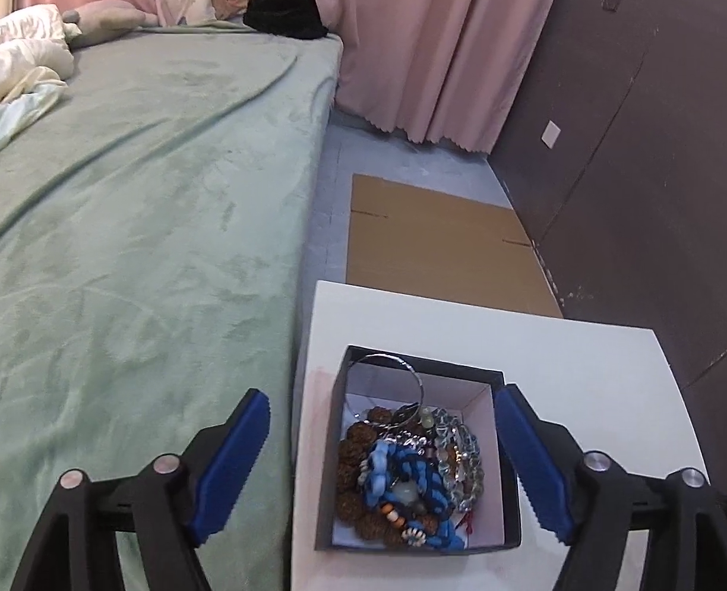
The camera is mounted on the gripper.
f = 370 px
Operator: I need to know which is nearer the camera, the dark wall panel at x=680, y=183 or the white table at x=591, y=379.
Robot: white table
Operator: the depth at the black open box at x=511, y=530 (centimetres)? A rough figure will do. Leave out the unit.
Robot: 16
Operator: what depth is the green blanket at x=116, y=242 at
Give it in centimetres. A rough figure will do. Leave out the unit.
Robot: 30
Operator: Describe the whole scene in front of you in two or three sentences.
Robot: An open black box holding beaded bracelets and a thin metal ring sits on a white table, with the two blue-padded gripper fingers on either side of it. To the left is a bed with a pale green cover and some bedding at its far end. Beyond the table are a flat piece of cardboard on the grey floor, a pink curtain and a dark wall.
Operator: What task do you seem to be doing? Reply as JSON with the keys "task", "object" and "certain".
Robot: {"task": "possibly handling the box or the jewellery in it", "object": "open black box of bracelets", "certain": false}
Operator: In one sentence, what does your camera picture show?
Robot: It shows a gripper's two fingers around an open black box of beaded jewellery on a white table, beside a bed with a pale green cover.
